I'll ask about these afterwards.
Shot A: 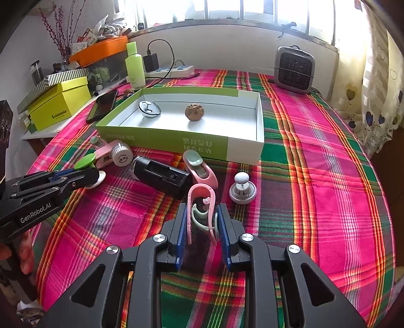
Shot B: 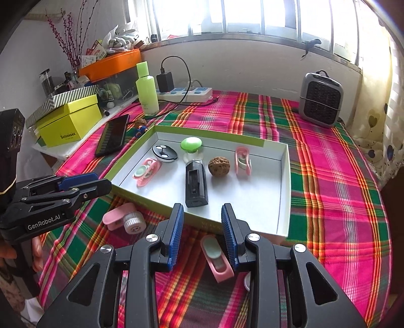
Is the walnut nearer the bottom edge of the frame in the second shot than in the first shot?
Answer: yes
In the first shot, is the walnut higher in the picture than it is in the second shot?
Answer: yes
